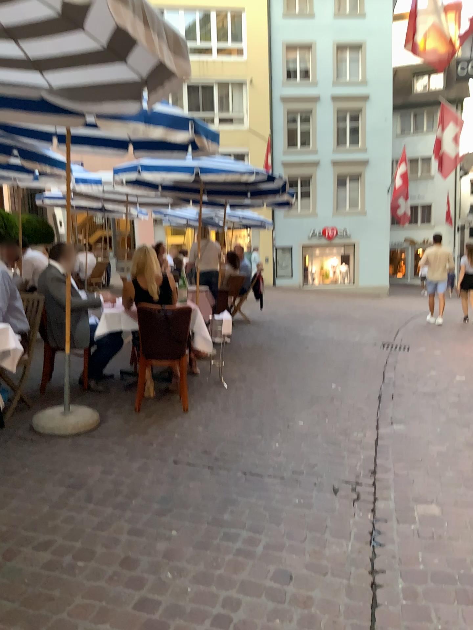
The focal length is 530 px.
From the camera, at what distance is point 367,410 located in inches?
158

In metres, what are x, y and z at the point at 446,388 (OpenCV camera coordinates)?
(1.78, 0.68, 4.44)

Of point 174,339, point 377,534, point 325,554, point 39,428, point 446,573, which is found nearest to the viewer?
point 446,573

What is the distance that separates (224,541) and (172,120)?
2.15m

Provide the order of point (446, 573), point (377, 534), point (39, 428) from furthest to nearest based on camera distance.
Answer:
1. point (39, 428)
2. point (377, 534)
3. point (446, 573)

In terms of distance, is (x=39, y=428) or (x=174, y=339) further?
(x=174, y=339)

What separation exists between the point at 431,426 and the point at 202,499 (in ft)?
6.05

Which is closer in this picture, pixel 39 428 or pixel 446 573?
pixel 446 573

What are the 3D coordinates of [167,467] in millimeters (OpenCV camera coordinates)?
(-389, 915, 3016)

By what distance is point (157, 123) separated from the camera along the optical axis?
288cm

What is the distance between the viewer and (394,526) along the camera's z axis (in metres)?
2.45

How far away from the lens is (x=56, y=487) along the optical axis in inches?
108

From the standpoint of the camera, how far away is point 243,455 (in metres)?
3.21

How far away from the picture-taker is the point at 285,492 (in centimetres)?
276

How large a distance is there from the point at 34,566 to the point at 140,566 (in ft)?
1.38

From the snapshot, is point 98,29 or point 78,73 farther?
point 78,73

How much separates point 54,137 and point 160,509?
3.00 meters

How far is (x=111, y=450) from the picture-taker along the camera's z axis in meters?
3.22

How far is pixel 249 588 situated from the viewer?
202 centimetres

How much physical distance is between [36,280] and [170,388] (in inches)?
54.8

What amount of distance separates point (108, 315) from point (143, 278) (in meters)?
0.54

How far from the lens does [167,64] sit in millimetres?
1930

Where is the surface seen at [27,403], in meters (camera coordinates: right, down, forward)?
(-1.60, 0.73, 4.03)
